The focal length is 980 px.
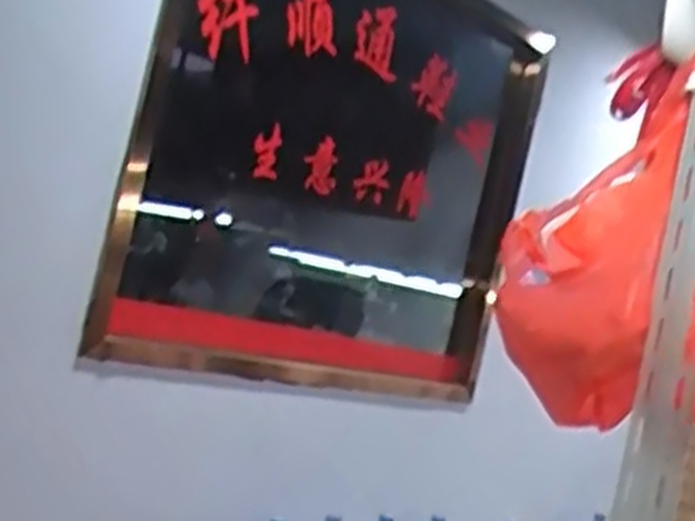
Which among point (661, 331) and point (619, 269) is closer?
point (619, 269)

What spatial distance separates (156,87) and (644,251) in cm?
211.2

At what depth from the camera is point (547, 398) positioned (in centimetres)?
74.6

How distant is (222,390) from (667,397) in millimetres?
2261

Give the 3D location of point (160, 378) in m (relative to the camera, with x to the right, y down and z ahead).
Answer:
(-0.524, 0.332, 2.786)

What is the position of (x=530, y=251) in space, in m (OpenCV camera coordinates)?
(0.114, -0.006, 0.612)

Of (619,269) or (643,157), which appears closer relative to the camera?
(619,269)

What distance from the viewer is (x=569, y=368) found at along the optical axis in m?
0.684

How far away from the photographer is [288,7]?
2841 millimetres

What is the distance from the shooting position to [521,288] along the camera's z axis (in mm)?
636

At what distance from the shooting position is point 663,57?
769mm

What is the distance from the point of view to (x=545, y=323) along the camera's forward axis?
660 mm

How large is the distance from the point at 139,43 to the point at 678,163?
6.180ft

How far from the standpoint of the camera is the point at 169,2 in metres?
2.575

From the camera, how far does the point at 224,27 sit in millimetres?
2703

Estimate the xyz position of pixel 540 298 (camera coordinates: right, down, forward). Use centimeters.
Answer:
(12.6, 2.5, 64.1)

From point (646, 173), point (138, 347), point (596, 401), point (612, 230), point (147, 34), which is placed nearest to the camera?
point (612, 230)

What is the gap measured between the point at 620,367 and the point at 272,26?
2.293 m

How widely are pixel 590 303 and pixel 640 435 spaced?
12.9cm

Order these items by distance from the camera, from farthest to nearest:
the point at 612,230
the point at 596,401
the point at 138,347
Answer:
the point at 138,347 → the point at 596,401 → the point at 612,230

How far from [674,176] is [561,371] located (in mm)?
165

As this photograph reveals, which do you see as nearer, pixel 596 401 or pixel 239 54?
pixel 596 401

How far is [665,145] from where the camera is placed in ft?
2.335
